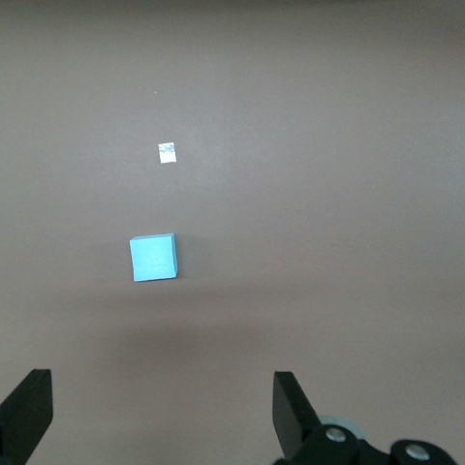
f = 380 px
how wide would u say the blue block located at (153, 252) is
6.4 centimeters.
